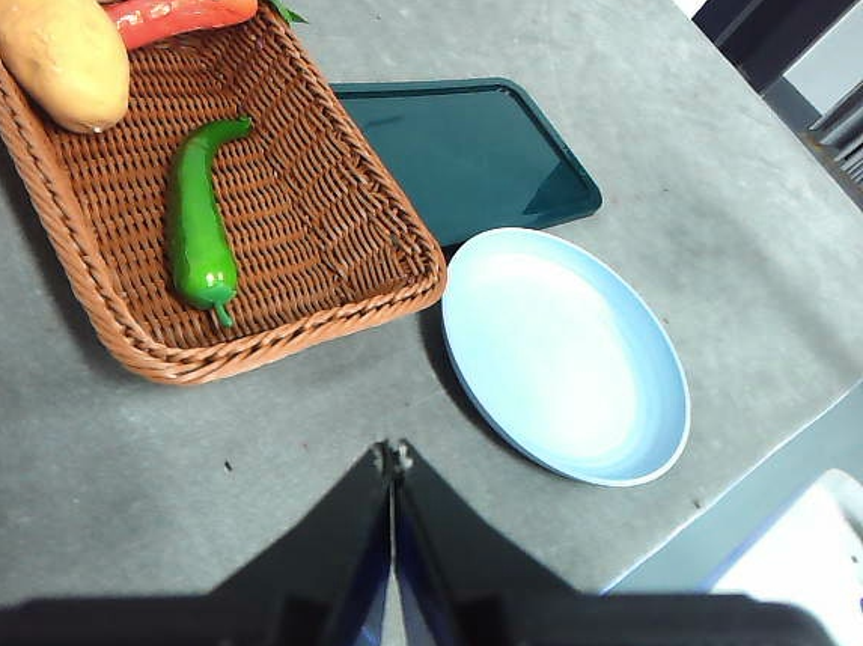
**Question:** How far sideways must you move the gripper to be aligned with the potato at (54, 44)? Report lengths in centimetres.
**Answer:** 16.9 centimetres to the left.

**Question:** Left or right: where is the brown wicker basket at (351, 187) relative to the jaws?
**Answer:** Left.

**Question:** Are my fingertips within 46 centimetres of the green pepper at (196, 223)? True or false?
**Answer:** True.

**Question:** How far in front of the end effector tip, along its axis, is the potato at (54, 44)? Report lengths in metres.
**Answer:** 0.257 metres.

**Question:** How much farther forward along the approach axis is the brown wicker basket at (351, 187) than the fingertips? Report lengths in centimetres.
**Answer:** 30.8 centimetres.

